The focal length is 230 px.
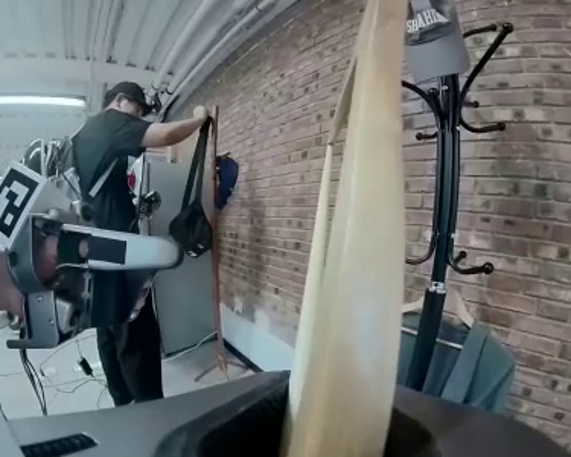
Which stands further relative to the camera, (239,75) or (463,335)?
(239,75)

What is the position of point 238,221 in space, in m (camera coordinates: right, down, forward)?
(-0.344, -0.053, 1.679)

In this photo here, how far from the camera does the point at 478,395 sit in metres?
0.38

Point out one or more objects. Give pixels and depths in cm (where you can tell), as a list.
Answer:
- grey cap [430, 31]
- pale wooden clothes hanger [354, 236]
- grey garment [468, 363]: 42.1 cm
- black coat rack [445, 183]: 45.4 cm

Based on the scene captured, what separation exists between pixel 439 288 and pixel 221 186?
109.8 cm

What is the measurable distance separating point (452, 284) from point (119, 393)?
1758 millimetres

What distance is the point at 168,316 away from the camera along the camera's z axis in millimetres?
1624

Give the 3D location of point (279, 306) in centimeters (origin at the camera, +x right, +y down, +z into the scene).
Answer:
(-4.2, 47.5, 134.7)

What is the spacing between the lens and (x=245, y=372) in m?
1.47

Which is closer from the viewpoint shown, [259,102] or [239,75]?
[259,102]

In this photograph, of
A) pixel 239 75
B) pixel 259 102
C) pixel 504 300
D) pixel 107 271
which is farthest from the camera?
pixel 239 75

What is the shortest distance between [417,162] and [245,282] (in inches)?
52.04

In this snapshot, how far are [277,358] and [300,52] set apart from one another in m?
1.86

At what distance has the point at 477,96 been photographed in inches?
22.96

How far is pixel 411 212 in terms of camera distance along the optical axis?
78.0cm

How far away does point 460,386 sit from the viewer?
42.3 centimetres

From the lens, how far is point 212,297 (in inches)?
74.86

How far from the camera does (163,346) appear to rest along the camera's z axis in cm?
158.2
